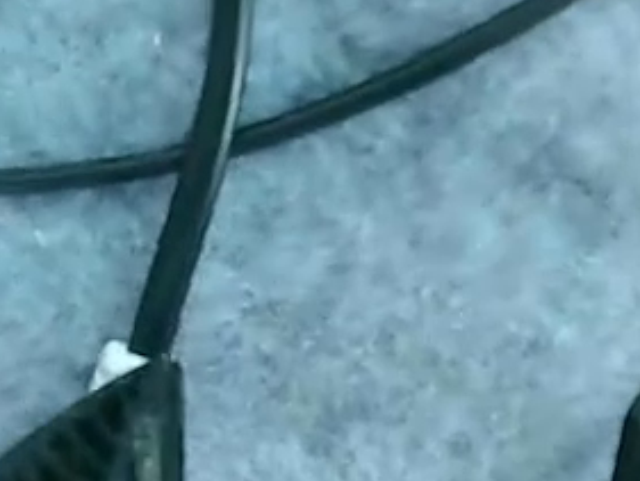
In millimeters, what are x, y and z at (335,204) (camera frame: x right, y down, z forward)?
(2, -4, 125)

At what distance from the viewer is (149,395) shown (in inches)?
4.30

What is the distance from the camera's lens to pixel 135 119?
0.397ft

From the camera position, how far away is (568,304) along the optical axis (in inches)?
5.13

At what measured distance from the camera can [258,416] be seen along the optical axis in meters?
0.13

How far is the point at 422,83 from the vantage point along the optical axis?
121 millimetres

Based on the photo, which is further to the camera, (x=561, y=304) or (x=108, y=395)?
(x=561, y=304)

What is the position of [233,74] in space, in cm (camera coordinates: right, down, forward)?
(-1.0, -1.9, 11.9)

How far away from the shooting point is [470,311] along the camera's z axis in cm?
12.9

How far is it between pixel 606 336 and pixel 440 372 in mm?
21

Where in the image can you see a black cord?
(228, 46)

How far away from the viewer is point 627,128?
127 millimetres

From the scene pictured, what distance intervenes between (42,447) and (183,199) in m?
0.03

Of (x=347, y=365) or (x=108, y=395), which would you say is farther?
(x=347, y=365)

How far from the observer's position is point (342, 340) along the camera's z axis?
129 mm

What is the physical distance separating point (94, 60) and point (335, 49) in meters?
0.03

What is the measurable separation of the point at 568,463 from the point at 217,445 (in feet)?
0.15
